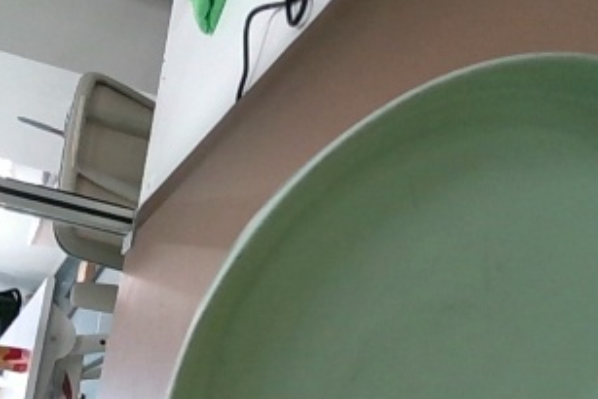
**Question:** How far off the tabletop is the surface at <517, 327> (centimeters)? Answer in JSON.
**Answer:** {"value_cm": 11.4}

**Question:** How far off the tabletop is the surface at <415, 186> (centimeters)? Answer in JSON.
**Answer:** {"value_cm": 15.5}

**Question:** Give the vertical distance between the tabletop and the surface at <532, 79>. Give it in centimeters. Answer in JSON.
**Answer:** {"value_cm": 14.4}

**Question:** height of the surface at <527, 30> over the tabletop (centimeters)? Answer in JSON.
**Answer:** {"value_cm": 0.0}

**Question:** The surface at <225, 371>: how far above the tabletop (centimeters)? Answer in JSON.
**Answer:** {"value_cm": 18.4}

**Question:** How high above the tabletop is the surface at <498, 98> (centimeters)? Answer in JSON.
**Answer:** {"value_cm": 14.8}

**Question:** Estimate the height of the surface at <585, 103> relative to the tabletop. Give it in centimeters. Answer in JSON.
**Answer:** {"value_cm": 12.8}

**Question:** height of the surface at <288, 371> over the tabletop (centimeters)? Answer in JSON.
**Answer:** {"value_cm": 16.8}

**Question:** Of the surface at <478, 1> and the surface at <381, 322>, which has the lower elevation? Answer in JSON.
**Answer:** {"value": "surface at <478, 1>"}

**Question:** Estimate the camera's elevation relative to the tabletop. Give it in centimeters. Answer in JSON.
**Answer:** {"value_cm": 24.1}

